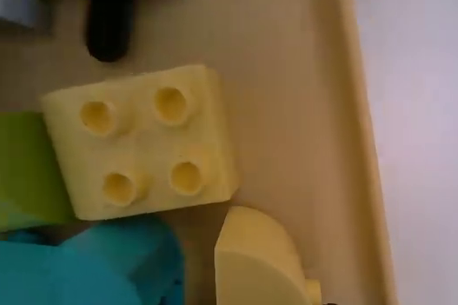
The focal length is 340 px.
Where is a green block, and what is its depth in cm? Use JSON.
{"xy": [24, 169], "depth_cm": 8.0}
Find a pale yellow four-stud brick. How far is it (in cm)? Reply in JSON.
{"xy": [146, 146], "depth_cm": 7.8}
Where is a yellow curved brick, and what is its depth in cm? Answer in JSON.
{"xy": [258, 294], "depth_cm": 7.0}
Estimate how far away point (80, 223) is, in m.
0.101
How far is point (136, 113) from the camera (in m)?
0.077
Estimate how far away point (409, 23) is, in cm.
9.1
